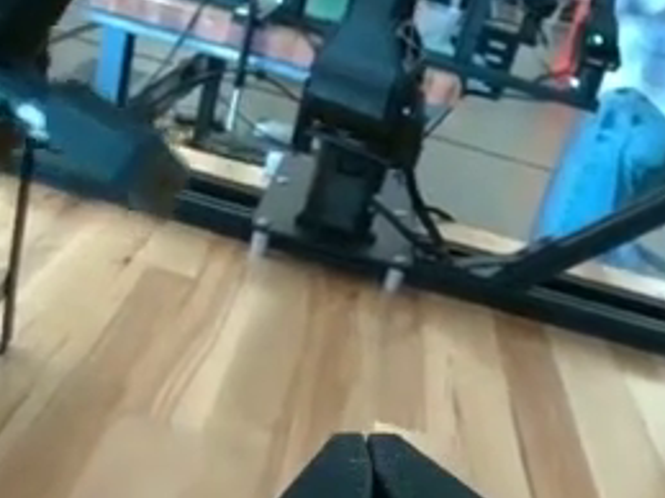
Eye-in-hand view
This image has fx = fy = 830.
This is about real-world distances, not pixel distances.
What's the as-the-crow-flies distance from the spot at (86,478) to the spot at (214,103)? approximately 246.8 centimetres
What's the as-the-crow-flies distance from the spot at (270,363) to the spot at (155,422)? approximately 10.1 centimetres
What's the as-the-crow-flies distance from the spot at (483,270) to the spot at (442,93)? approximately 101.7 centimetres
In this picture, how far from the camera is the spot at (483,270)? approximately 66.4 centimetres
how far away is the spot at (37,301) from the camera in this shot approximately 49.2 centimetres
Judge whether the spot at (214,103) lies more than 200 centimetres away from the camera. yes
